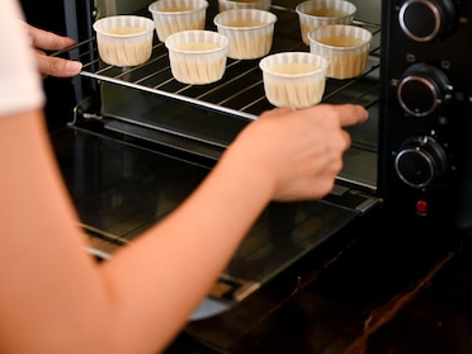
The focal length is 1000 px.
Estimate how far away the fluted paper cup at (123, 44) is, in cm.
117.2
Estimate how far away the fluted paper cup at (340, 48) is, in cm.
112.1
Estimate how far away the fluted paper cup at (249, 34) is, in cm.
119.3
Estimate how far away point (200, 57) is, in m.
1.14
